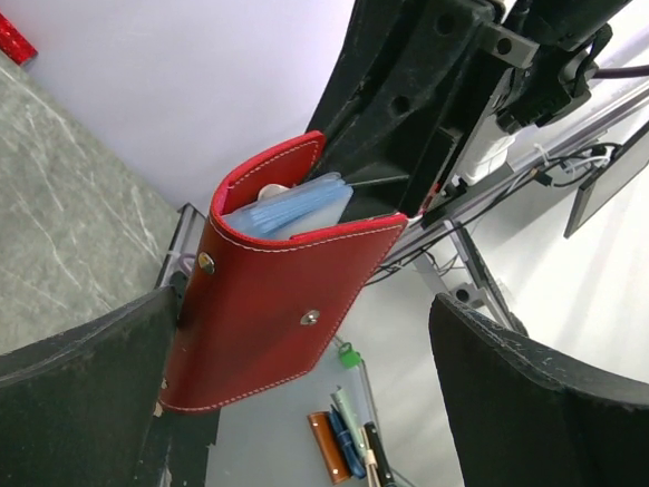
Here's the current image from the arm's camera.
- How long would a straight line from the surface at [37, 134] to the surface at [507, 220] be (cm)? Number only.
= 87.7
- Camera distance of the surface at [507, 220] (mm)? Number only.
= 963
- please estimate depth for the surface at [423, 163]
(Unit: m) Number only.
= 0.204
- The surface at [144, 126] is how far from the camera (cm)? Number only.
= 67.5
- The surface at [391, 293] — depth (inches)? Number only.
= 40.6
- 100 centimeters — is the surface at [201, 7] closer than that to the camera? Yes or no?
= yes
